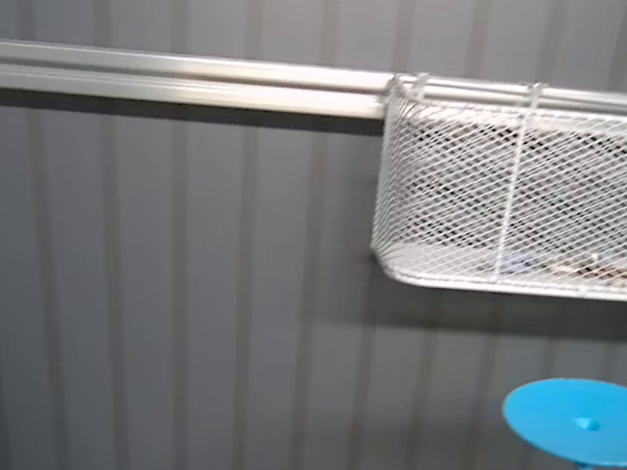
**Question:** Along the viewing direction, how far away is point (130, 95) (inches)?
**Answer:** 18 inches.

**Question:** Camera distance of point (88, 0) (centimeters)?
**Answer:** 46 centimeters.

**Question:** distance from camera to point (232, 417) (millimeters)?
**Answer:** 545 millimeters.

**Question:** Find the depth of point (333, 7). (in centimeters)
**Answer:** 47 centimeters.

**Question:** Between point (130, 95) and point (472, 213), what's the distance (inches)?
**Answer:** 10 inches.

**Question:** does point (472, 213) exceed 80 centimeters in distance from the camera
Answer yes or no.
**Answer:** No.

